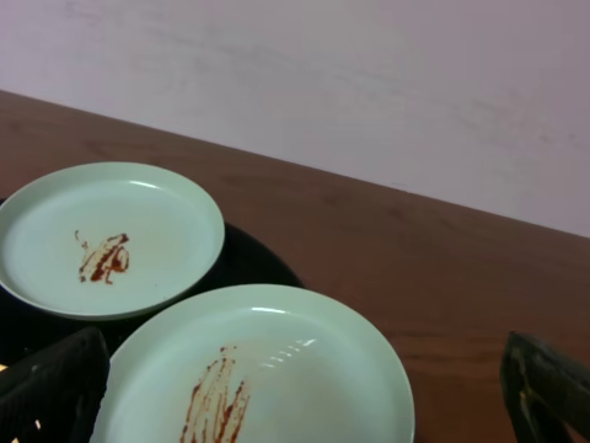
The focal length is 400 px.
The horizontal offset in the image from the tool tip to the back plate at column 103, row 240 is 6.9 inches left.
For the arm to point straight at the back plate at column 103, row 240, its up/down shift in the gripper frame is 3.6 inches down.
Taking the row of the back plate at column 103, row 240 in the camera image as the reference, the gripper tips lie below it.
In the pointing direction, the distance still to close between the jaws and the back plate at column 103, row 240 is 9.5 inches.
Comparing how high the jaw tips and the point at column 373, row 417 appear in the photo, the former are higher.
